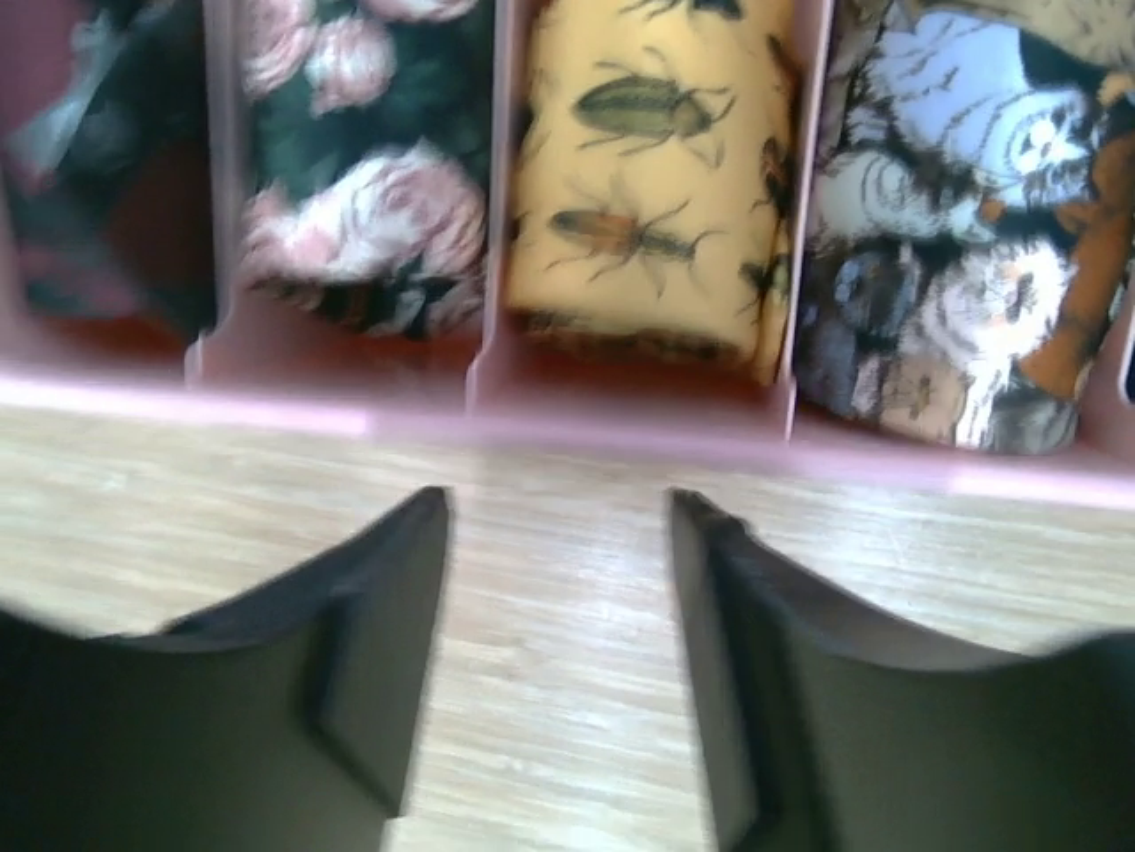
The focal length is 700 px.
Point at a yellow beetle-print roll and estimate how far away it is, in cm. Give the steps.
Pixel: (648, 178)
Opposite edges: (514, 171), (791, 194)
Span in pixels = sqrt((791 - 514)^2 + (194 - 171)^2) = 278 px
Real span: about 5.1 cm
Depth = focal length * real span / span in pixels = 700 * 5.1 / 278 = 12.8 cm
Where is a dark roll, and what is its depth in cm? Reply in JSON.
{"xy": [98, 178], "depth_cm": 13.1}
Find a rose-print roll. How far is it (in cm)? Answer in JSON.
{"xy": [364, 196], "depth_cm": 12.6}
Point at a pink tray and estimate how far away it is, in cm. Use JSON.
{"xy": [355, 418], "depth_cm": 13.7}
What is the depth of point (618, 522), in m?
0.214
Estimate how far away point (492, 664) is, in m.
0.229
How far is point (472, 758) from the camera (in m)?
0.237
